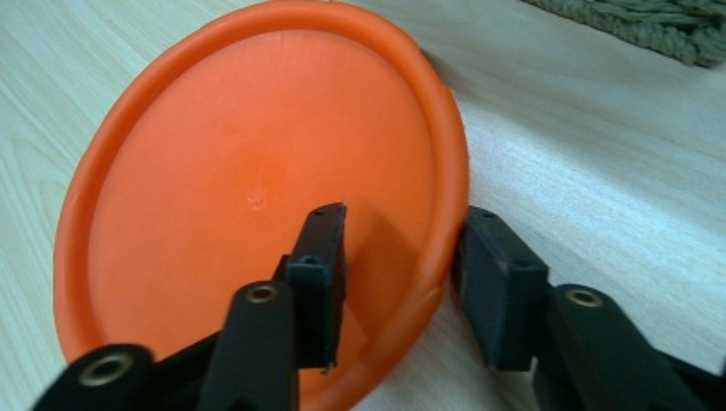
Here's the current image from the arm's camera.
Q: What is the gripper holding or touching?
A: Its jaws are on either side of the orange disc's rim, with one jaw appearing to touch the edge.
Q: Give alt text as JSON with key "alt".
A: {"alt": "Black gripper jaws around the rim of a round orange disc on a pale wood-grain surface, with a green woven item in the corner"}
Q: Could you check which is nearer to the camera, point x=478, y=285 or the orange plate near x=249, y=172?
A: Point x=478, y=285.
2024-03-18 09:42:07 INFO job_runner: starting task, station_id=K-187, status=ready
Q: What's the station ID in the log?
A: K-187
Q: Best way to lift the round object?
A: Pinch it gently by the rim.
